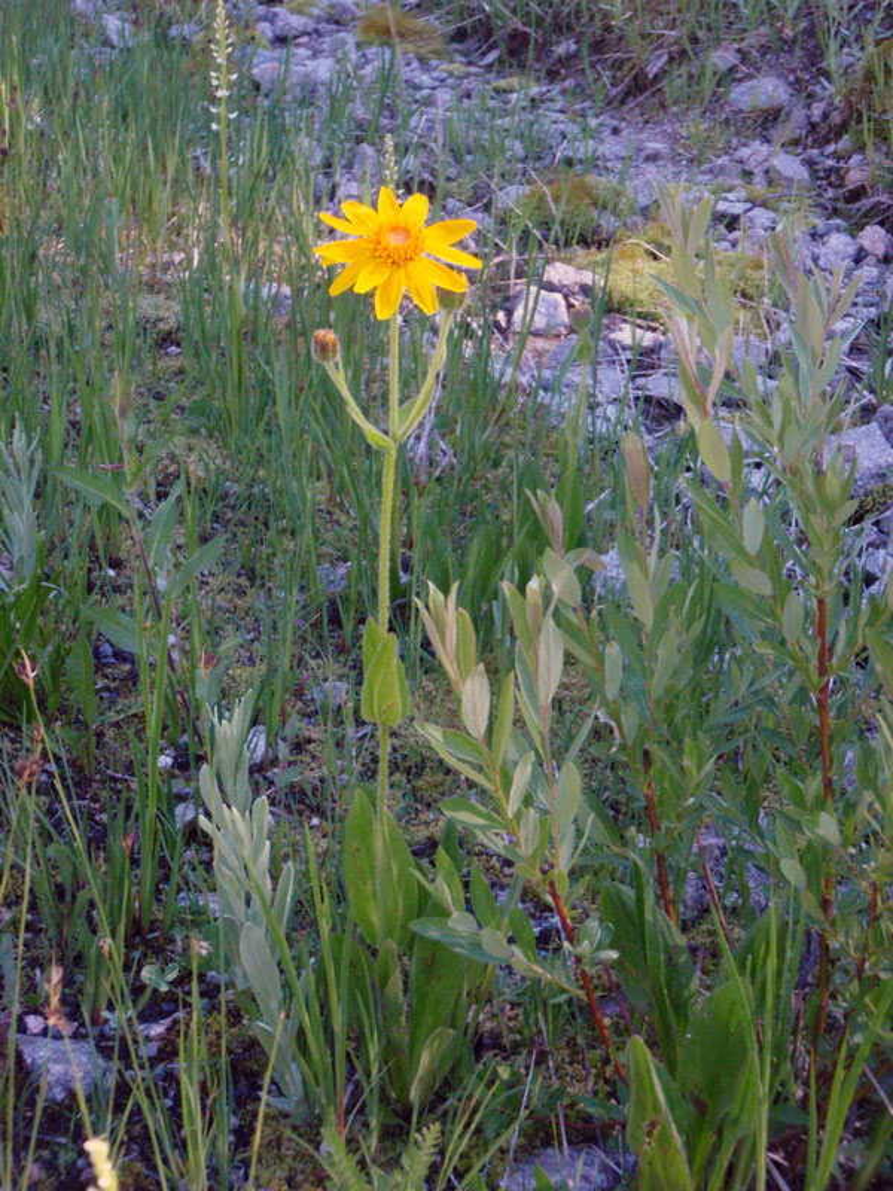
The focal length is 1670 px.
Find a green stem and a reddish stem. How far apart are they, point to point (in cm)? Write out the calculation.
Green stem: pixel (386, 535), depth ≈ 65.0 cm
Reddish stem: pixel (826, 792), depth ≈ 64.6 cm
Difference in the image plane ≈ 19.8 cm
Depth difference = 65.0 − 64.6 = 0.4 cm
Distance = √(difference in the image plane² + depth difference²) = √(19.8² + 0.4²) = 19.8 cm
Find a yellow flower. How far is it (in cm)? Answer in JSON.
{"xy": [396, 252], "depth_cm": 68.1}
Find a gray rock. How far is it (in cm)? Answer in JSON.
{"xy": [63, 1065], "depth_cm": 65.2}
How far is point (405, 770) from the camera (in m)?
0.843
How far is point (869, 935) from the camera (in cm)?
58.6
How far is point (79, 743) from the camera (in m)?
0.788
